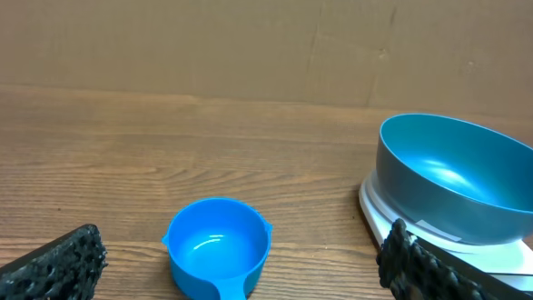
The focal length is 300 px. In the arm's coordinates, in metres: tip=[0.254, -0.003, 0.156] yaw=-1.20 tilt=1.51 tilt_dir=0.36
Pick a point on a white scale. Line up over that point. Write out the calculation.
White scale: pixel (506, 260)
Spot straight below the gripper: below the image
Error right in the image ≈ 0.266 m
Error up in the image ≈ 0.120 m
Image right, in the arm's axes = (cos(yaw), sin(yaw)) = (cos(-1.20), sin(-1.20)) = (0.362, -0.932)
Image up, in the arm's axes = (-sin(yaw), cos(yaw)) = (0.932, 0.362)
Move = error right · image right + error up · image up = 0.266 · (0.362, -0.932) + 0.120 · (0.932, 0.362) = (0.208, -0.204) m
Goal = tip + move = (0.254, -0.003) + (0.208, -0.204) = (0.462, -0.207) m
Distance to move = √(0.208² + (-0.204)²) = 0.291 m
Lined up to begin with (within 0.02 m)? 0.291 ≥ 0.02, so no
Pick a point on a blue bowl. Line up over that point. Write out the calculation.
Blue bowl: pixel (458, 171)
Spot straight below the gripper: below the image
Error right in the image ≈ 0.271 m
Error up in the image ≈ 0.224 m
Image right, in the arm's axes = (cos(yaw), sin(yaw)) = (cos(-1.20), sin(-1.20)) = (0.362, -0.932)
Image up, in the arm's axes = (-sin(yaw), cos(yaw)) = (0.932, 0.362)
Move = error right · image right + error up · image up = 0.271 · (0.362, -0.932) + 0.224 · (0.932, 0.362) = (0.307, -0.171) m
Goal = tip + move = (0.254, -0.003) + (0.307, -0.171) = (0.561, -0.174) m
Distance to move = √(0.307² + (-0.171)²) = 0.351 m
Lined up to begin with (within 0.02 m)? 0.351 ≥ 0.02, so no
